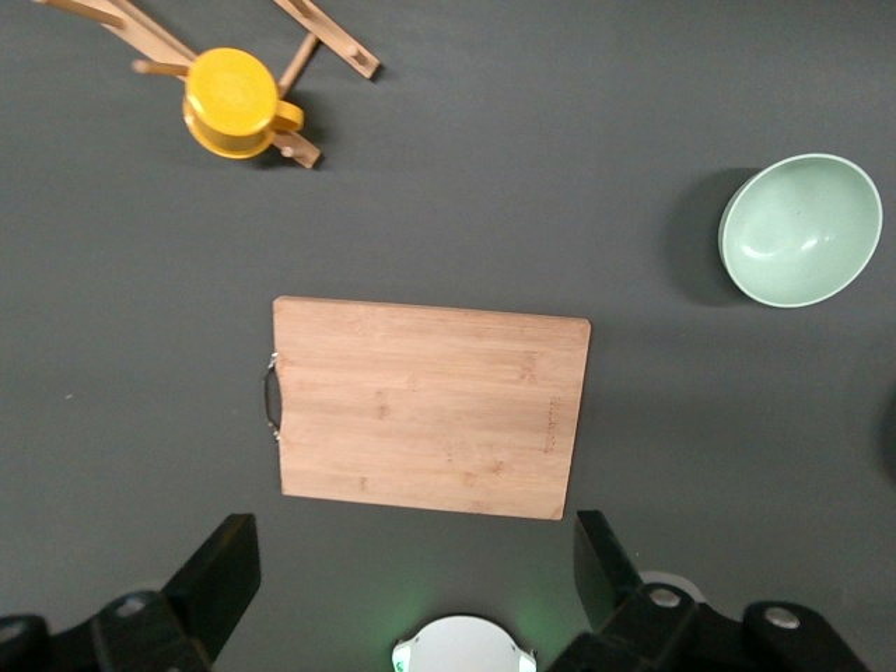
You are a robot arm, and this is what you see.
[request] Tell me how much farther the gripper must advance to line up with the cutting board at (443,409). Answer in millimeters. Roughly is fine.
[reply] 427 millimetres.
[request] Would the tool's pointing direction hit within 30 millimetres of the cutting board at (443,409)? Write 1 for yes and 0 for no.
[reply] 0
